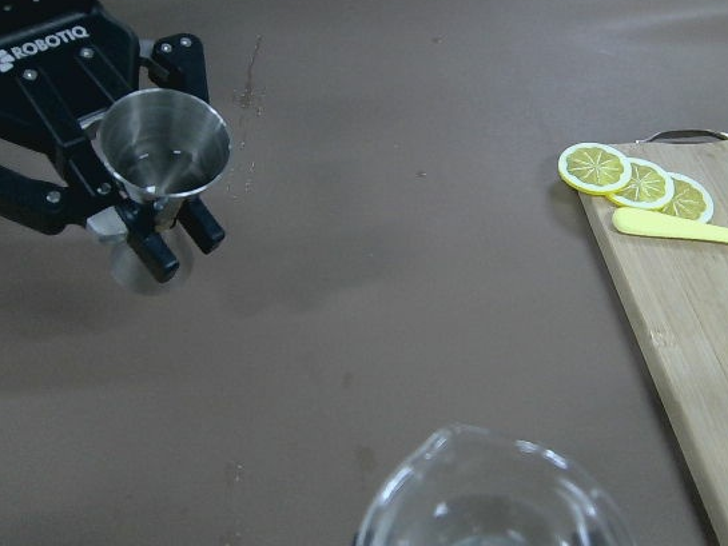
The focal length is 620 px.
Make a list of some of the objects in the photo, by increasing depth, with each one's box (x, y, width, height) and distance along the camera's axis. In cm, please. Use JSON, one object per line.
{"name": "metal cup", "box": [98, 88, 133, 136], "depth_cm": 27.0}
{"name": "clear glass pitcher", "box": [355, 425, 279, 121], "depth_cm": 36.2}
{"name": "lemon slice", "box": [660, 172, 55, 51], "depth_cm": 49.3}
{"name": "lemon slice", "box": [606, 158, 69, 52], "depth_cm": 49.4}
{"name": "lemon slice", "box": [558, 143, 74, 52], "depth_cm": 50.4}

